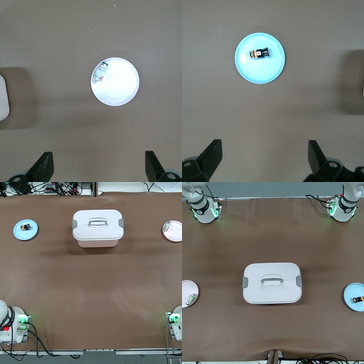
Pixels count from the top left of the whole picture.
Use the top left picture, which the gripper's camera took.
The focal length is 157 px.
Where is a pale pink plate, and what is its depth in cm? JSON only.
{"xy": [120, 86], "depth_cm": 61.4}
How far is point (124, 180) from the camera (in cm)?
66.9
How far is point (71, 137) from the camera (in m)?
0.655
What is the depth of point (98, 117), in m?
0.638
